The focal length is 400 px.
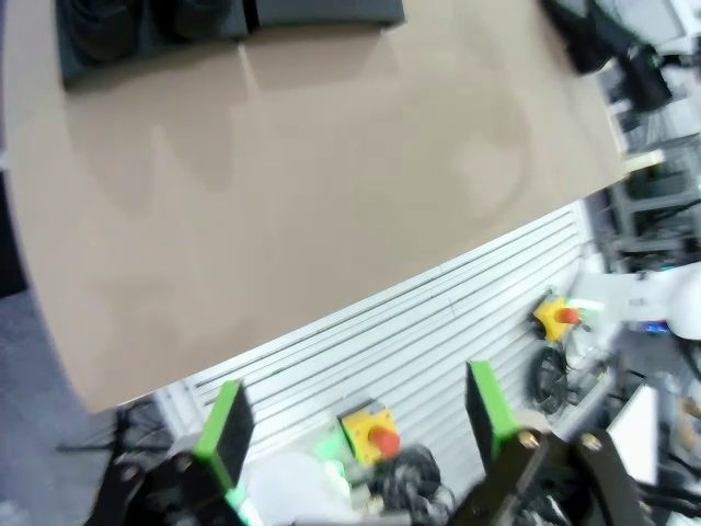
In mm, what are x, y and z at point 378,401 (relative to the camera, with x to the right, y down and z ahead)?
(45, 230, 664)

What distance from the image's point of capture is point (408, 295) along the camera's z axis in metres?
0.696

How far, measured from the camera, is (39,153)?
33.2 cm

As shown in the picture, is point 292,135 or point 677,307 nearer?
point 292,135

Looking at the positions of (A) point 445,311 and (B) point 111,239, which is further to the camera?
(A) point 445,311

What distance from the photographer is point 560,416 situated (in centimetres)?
87.3

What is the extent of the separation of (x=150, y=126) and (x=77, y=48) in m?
0.131

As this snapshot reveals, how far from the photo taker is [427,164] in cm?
55.2

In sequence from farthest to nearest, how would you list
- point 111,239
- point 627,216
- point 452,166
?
point 627,216 → point 452,166 → point 111,239

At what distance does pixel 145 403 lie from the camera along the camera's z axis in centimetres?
104.6

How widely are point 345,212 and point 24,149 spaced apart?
40.3 centimetres

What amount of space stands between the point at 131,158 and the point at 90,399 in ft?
0.886

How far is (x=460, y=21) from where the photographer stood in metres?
0.602

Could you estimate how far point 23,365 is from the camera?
945mm

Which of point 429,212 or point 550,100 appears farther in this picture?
point 550,100

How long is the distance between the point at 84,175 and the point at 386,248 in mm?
380

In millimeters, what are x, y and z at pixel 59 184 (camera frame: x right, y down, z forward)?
(-320, -92, 344)

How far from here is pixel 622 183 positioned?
2.156m

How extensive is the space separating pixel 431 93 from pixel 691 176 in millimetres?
2081

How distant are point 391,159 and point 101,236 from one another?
1.237 feet

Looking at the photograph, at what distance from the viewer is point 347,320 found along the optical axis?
2.120 feet

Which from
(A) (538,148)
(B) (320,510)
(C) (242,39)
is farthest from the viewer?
(A) (538,148)

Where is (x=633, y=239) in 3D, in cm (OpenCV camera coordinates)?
(187.5, -19.8, 219.0)
